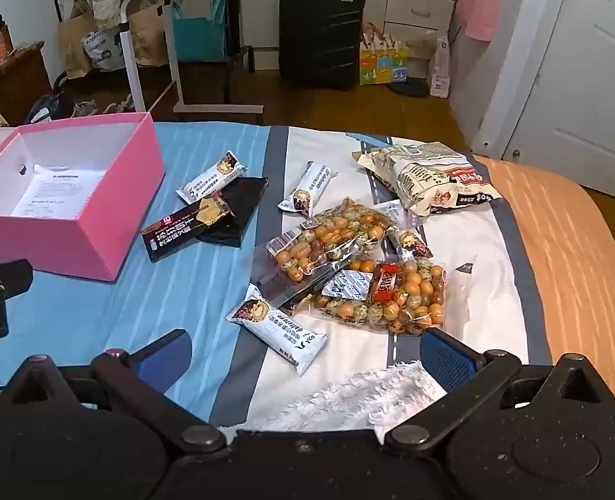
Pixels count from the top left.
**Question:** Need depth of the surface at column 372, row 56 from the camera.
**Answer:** Estimated at 150.8 centimetres.

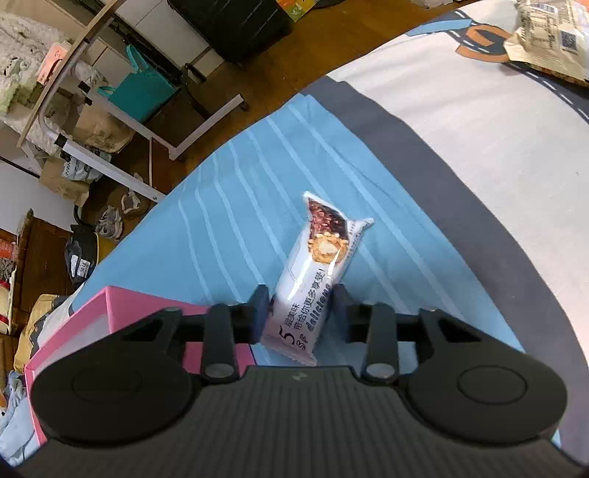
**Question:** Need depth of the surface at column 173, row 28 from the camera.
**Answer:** Estimated at 93.3 centimetres.

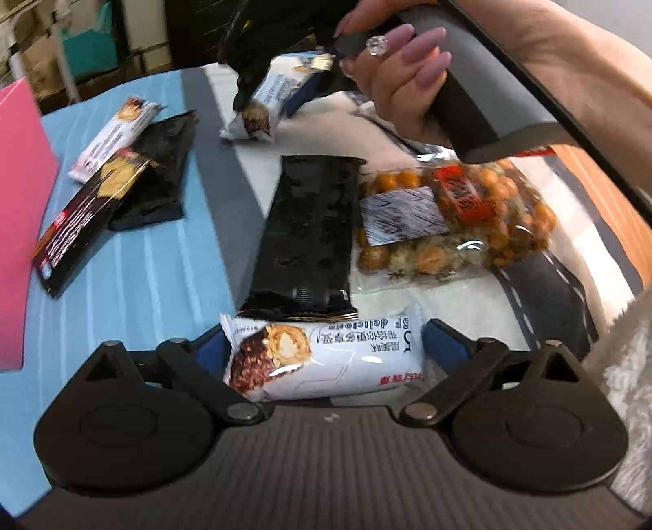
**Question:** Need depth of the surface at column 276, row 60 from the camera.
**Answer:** Estimated at 34.6 centimetres.

